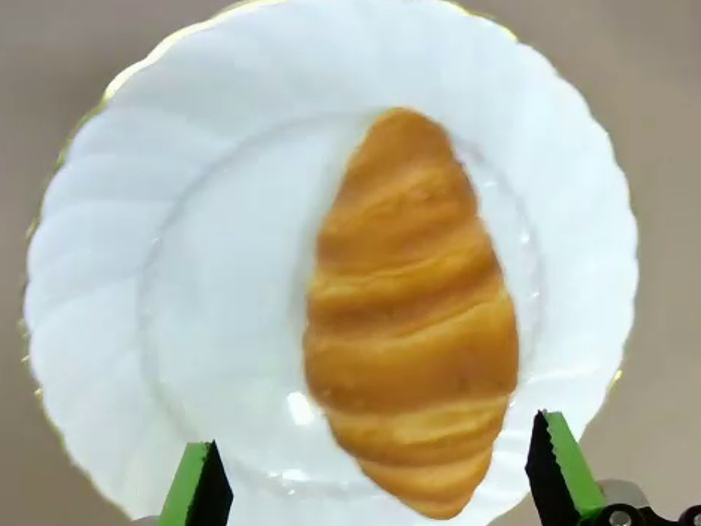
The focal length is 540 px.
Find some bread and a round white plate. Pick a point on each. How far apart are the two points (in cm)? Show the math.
Bread: pixel (413, 313), depth ≈ 14.8 cm
Round white plate: pixel (153, 299), depth ≈ 16.9 cm
Difference across the image ≈ 8.0 cm
Depth difference = 16.9 − 14.8 = 2.1 cm
Straight-line distance = √(difference across the image² + depth difference²) = √(8.0² + 2.1²) = 8.3 cm
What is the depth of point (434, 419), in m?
0.152
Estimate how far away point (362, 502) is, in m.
0.213
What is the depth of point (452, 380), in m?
0.149
